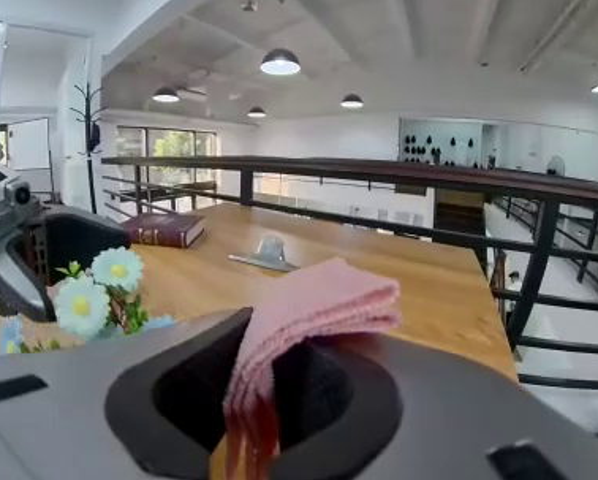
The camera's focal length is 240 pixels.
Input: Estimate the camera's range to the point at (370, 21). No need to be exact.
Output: The camera is 320 cm from the point at (370, 21).
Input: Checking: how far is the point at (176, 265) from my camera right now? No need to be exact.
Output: Maybe 49 cm.
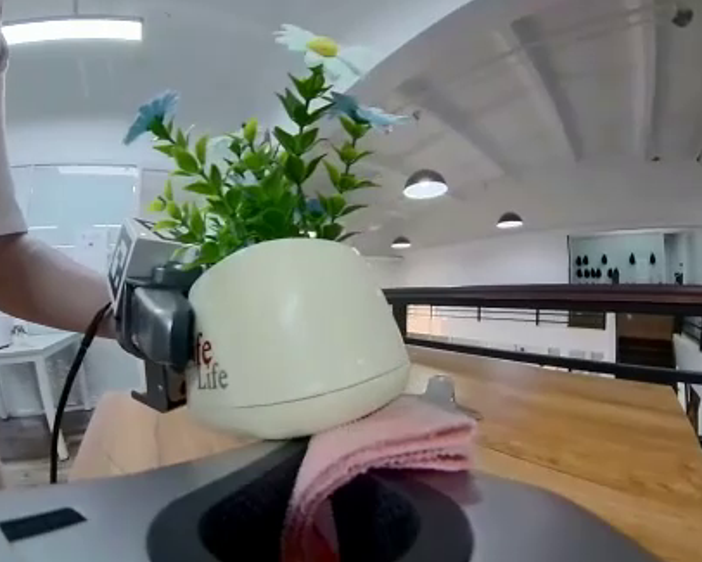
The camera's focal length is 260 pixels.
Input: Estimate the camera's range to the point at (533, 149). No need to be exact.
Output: The camera is 417 cm from the point at (533, 149).
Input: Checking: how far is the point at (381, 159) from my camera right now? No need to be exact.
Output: Maybe 468 cm.
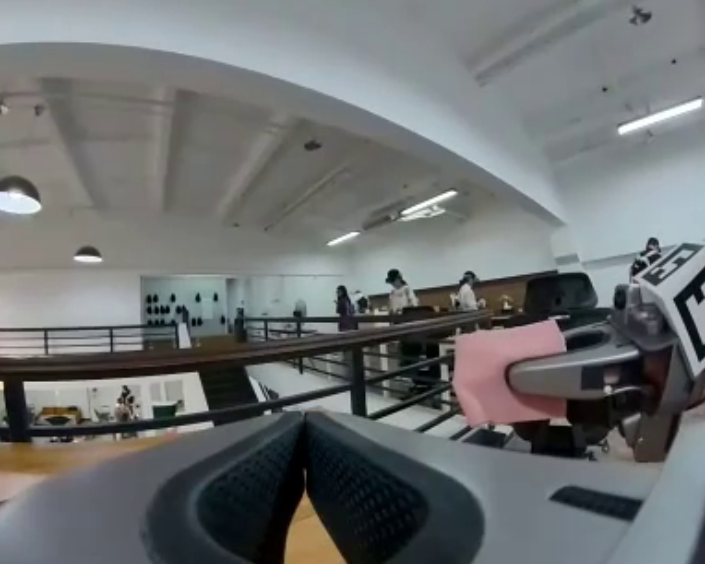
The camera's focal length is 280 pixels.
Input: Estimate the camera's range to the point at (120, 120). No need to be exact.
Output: The camera is 245 cm from the point at (120, 120).
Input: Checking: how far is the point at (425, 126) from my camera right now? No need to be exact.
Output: Maybe 176 cm.
